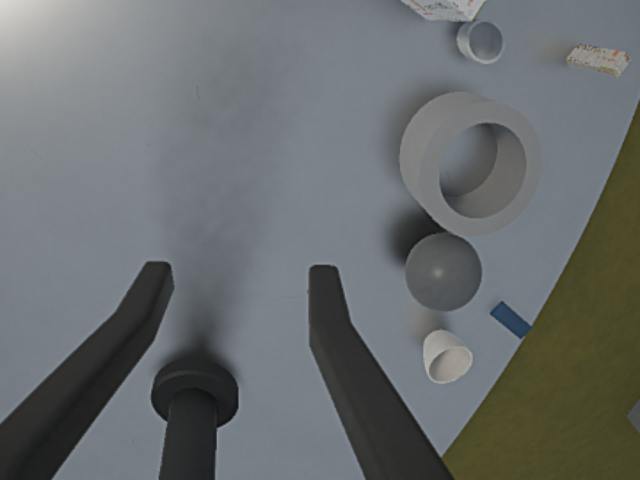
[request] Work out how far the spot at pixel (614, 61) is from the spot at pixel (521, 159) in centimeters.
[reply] ~11 centimetres.
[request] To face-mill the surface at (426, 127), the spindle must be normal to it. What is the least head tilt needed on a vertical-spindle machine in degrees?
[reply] ~90 deg.
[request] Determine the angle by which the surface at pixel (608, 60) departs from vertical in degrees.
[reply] ~0 deg.
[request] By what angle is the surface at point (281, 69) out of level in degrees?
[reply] ~0 deg.
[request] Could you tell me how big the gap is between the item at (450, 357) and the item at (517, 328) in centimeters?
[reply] ~4 centimetres.
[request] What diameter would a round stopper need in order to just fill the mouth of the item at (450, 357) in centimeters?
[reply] ~4 centimetres.
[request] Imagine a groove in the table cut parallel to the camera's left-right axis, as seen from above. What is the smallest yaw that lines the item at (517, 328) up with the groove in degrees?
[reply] ~39 deg.
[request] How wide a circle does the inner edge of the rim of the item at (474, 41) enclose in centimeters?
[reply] ~3 centimetres.
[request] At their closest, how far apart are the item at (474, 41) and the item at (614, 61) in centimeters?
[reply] ~8 centimetres.
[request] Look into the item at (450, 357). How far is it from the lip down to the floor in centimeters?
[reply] ~3 centimetres.
